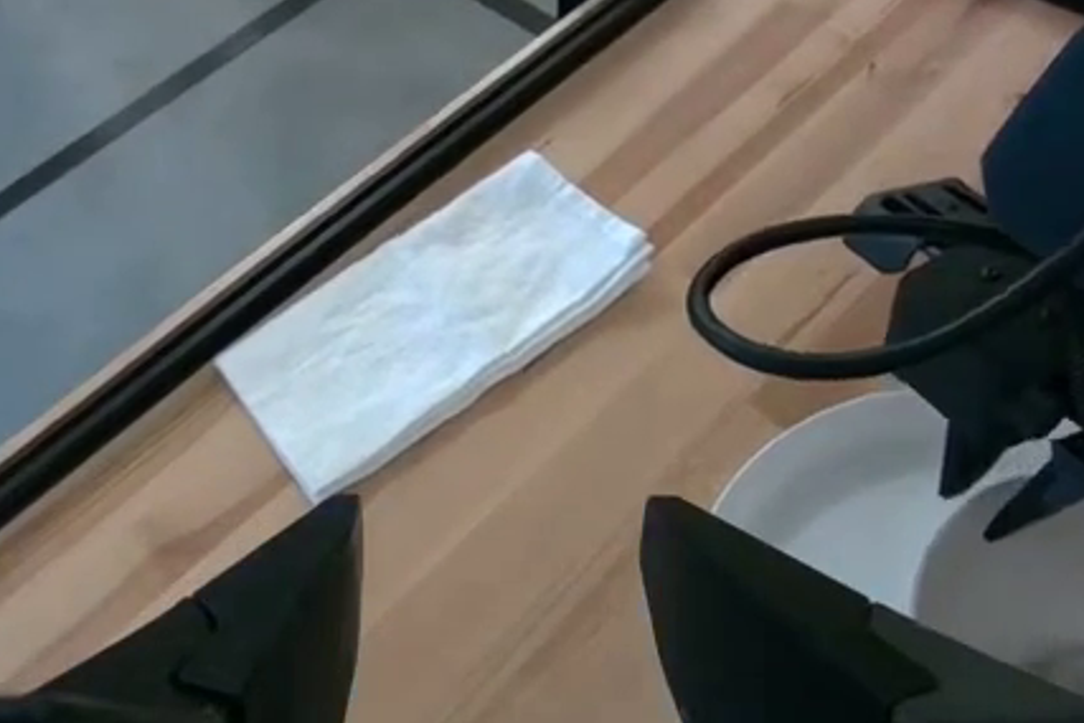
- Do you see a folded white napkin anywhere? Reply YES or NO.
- YES
